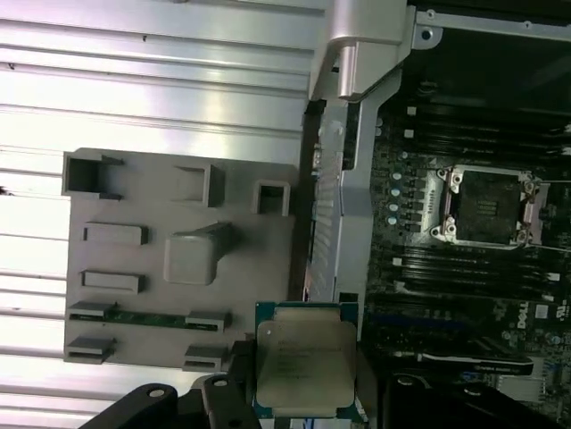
What's the extra depth of the spot at <80, 248> beyond the cpu at <305, 362>? Answer in m. Answer in a sentence.
The spot at <80, 248> sits 0.188 m further back.

Pick the nearer of the spot at <500, 30> and the spot at <247, 164>. Tell me briefly.
Should be the spot at <500, 30>.

what depth is the spot at <147, 239> at
Answer in m. Tell me briefly.
Roughly 0.338 m from the viewpoint.

Q: distance between the cpu at <305, 362> and the spot at <442, 171>? Answer in m. Answer in a sentence.
I'd say 0.252 m.

i need the depth for the spot at <442, 171>
Answer in m. Tell me briefly.
Depth: 0.330 m.

